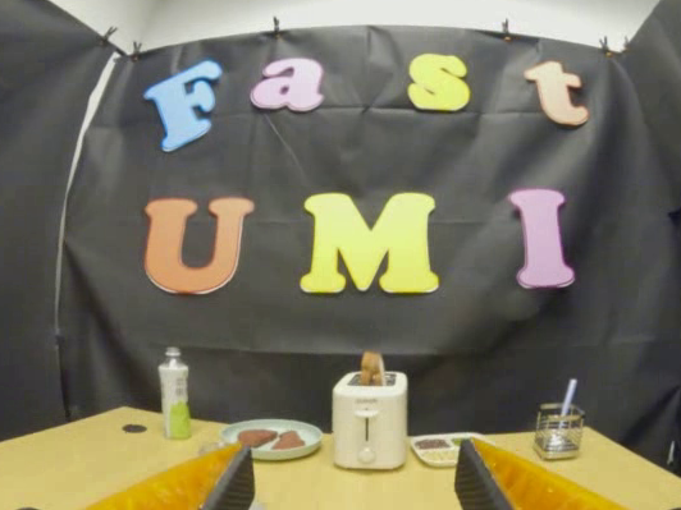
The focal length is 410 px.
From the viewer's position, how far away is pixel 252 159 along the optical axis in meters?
1.084

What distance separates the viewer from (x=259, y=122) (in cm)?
110.2

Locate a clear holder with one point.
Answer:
(558, 430)

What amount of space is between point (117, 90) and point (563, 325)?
1.589m

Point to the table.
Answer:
(45,476)

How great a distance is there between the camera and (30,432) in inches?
29.66

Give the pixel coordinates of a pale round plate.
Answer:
[272, 437]

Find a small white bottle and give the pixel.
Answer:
[174,394]

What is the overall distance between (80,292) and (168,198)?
15.56 inches

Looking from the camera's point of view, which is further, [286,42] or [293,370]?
[286,42]

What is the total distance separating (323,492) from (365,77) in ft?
3.747

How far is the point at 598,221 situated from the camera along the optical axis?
933 millimetres

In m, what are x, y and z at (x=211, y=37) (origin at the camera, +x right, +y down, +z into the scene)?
(-0.459, -0.884, 1.202)

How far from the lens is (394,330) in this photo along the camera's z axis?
0.955m

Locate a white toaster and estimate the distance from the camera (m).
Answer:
(369, 419), 0.606 m

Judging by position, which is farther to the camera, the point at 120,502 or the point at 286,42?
the point at 286,42

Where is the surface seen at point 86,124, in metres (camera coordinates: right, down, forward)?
(-0.815, -0.496, 1.072)

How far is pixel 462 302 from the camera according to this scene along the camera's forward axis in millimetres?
943

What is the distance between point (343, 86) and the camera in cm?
108.8

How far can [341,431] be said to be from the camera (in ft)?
2.015

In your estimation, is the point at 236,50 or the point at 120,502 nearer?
the point at 120,502

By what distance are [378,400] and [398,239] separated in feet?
1.661
